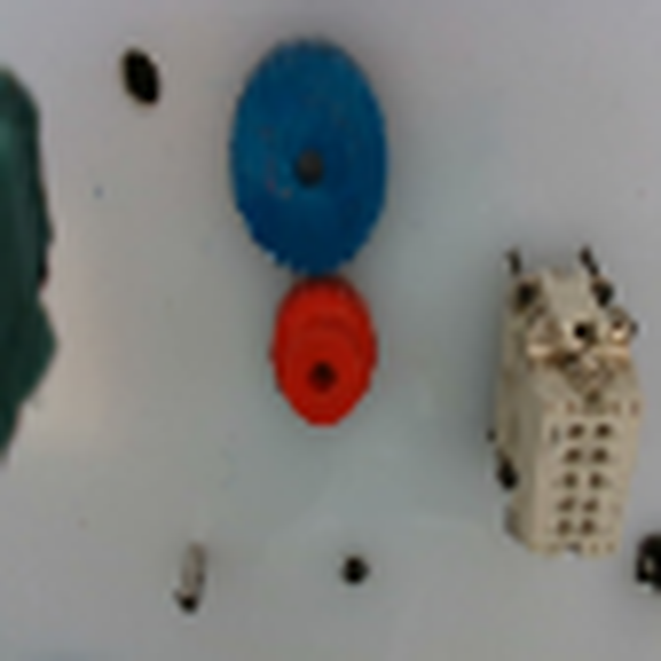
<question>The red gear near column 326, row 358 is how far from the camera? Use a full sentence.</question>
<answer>The red gear near column 326, row 358 is at a depth of 31.6 centimeters.</answer>
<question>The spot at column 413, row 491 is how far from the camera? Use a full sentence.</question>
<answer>The spot at column 413, row 491 is at a depth of 37.2 centimeters.</answer>
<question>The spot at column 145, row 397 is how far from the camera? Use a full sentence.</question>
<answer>The spot at column 145, row 397 is at a depth of 37.1 centimeters.</answer>
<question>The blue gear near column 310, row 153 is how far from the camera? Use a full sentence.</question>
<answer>The blue gear near column 310, row 153 is at a depth of 29.1 centimeters.</answer>
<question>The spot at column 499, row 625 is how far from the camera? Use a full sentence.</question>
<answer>The spot at column 499, row 625 is at a depth of 40.9 centimeters.</answer>
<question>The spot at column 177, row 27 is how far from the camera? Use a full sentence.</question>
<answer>The spot at column 177, row 27 is at a depth of 29.8 centimeters.</answer>
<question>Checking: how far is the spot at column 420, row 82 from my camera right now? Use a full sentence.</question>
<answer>The estimated depth of the spot at column 420, row 82 from the camera is 29.6 centimeters.</answer>
